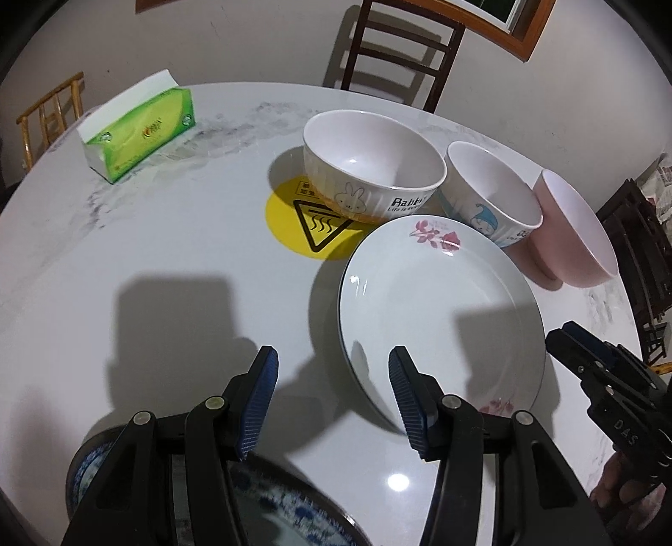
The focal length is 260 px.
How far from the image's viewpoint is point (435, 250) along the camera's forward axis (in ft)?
0.662

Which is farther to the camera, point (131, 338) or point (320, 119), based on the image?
point (320, 119)

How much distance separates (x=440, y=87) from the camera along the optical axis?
2.279ft

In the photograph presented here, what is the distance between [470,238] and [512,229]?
0.127 ft

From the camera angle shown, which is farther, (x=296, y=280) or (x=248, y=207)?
(x=248, y=207)

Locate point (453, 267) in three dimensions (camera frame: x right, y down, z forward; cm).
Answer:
(9.7, -0.5, 20.0)

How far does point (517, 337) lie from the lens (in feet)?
0.566

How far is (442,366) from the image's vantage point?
0.163 m

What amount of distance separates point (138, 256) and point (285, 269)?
0.402ft

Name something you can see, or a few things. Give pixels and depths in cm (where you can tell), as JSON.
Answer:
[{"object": "floral plate", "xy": [442, 319], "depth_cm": 18.1}, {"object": "white desk", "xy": [144, 259], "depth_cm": 16.3}, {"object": "blue-patterned plate", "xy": [294, 514]}]

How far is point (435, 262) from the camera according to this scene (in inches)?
7.83

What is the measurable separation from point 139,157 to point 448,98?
109.4cm

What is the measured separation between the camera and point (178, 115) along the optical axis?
0.740 ft

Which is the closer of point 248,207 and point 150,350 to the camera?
point 150,350

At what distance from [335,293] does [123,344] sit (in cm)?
15.6

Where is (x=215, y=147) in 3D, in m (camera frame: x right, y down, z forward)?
(-0.133, -0.140, 0.244)

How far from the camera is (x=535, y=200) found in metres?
0.202

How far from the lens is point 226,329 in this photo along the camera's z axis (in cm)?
15.2
